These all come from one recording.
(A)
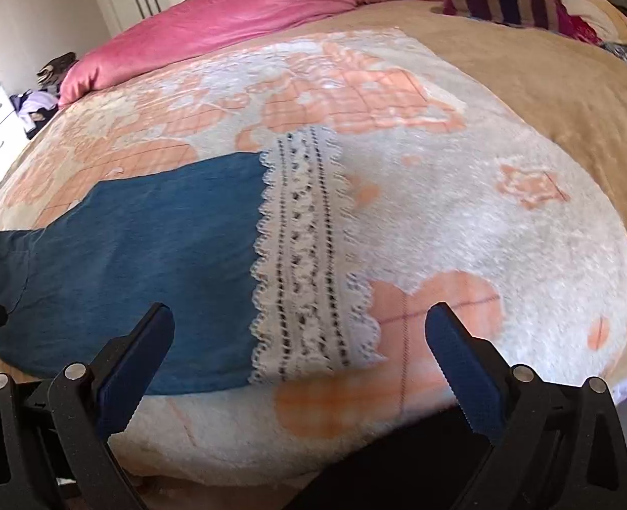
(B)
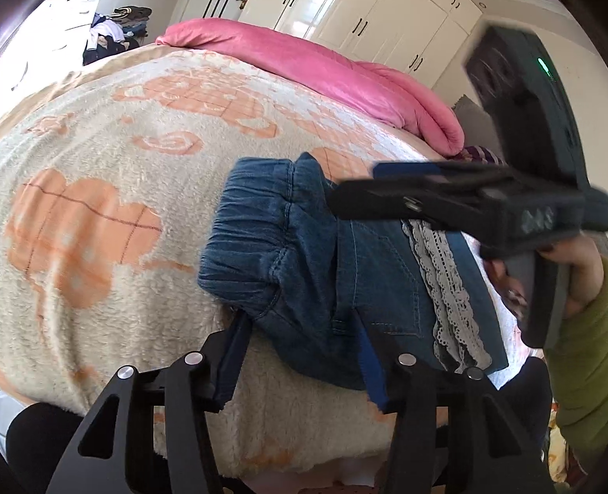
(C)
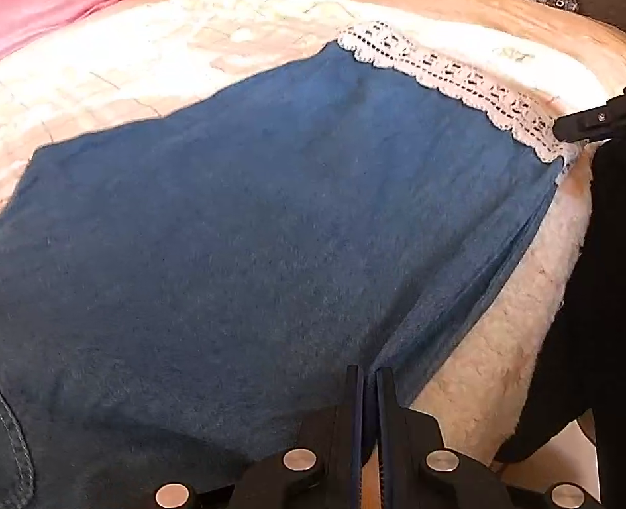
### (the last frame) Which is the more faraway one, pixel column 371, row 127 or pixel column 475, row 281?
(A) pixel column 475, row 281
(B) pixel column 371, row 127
B

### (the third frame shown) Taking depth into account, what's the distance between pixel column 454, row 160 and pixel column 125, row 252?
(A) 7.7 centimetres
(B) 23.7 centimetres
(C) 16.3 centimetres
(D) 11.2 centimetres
C

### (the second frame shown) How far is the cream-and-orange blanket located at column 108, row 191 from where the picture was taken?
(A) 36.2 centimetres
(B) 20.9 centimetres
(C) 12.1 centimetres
C

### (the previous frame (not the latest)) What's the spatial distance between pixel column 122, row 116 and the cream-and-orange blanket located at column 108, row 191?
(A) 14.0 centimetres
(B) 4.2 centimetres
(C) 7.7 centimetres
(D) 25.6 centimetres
A

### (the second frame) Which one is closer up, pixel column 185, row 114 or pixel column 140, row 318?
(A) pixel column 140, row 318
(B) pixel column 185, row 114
A

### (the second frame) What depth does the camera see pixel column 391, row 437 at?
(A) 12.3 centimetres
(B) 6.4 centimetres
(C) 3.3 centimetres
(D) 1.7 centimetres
A

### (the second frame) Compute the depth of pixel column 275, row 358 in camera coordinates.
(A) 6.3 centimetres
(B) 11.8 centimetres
B

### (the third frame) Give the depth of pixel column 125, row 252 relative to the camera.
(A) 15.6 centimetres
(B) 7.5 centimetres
A

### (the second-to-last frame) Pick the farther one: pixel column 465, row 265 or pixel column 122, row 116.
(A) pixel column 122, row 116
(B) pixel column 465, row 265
B

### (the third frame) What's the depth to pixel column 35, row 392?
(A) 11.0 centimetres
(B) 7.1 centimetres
A

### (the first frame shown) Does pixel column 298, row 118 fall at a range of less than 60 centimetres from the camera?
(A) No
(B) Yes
B

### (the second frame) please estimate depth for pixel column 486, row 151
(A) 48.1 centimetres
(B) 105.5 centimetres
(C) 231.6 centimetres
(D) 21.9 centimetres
B

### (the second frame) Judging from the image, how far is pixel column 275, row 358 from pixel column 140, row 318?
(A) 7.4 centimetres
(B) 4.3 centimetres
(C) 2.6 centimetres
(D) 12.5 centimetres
A

